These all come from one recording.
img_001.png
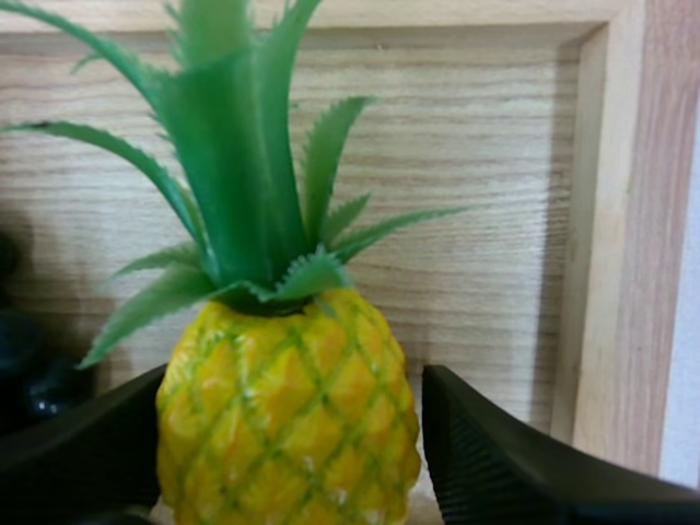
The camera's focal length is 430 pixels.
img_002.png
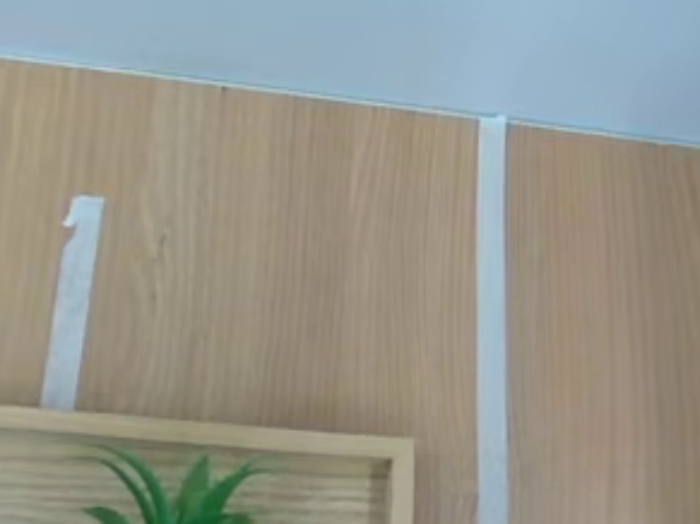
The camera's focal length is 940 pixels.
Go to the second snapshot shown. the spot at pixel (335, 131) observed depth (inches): 16.2
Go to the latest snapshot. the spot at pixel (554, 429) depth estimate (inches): 14.5
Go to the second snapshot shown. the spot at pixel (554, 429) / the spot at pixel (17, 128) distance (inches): 9.7
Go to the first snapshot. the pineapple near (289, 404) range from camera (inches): 3.0
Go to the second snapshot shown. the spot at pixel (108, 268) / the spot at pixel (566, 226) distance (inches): 7.5
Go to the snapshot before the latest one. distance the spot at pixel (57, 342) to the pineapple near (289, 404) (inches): 4.2
